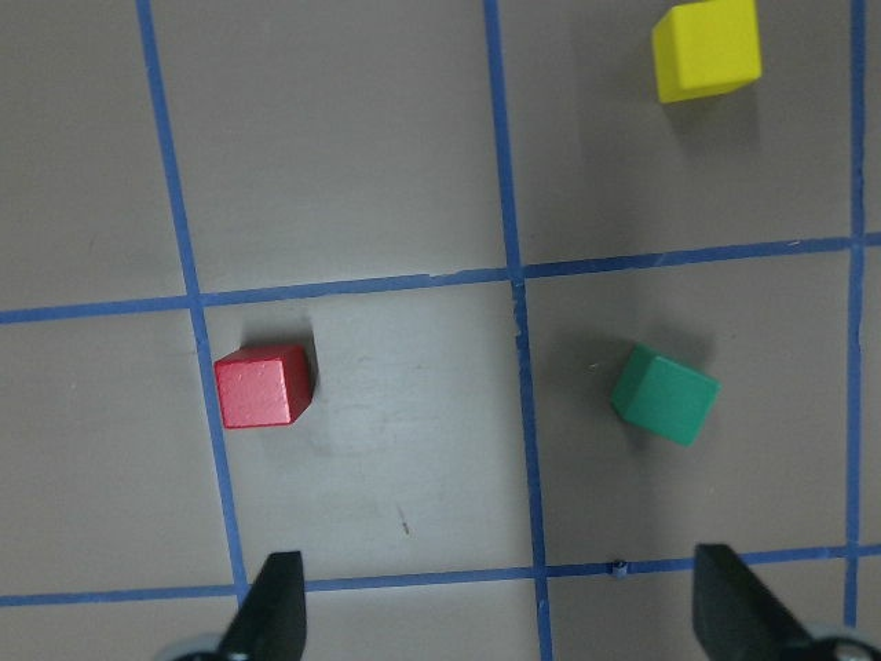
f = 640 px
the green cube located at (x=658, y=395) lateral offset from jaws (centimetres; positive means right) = 13.2
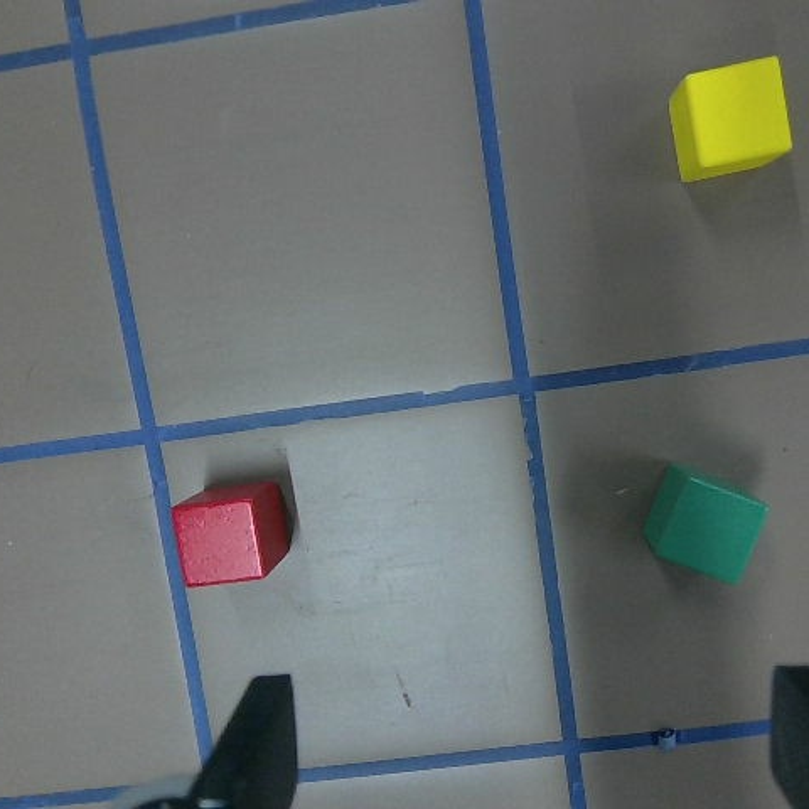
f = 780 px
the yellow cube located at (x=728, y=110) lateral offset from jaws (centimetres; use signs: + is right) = 13.0
